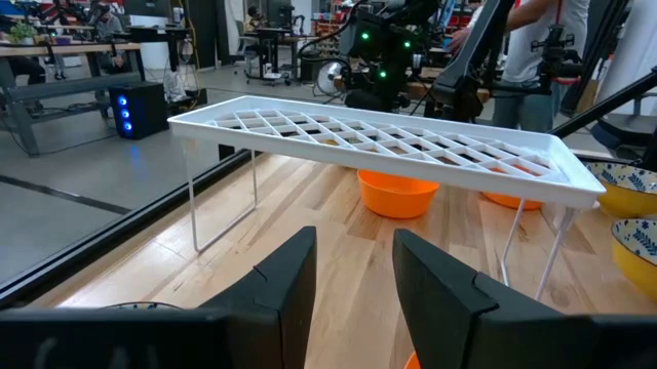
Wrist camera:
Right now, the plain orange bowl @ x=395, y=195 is thirteen inches from the gripper tips.
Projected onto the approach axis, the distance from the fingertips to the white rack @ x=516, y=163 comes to seven inches.
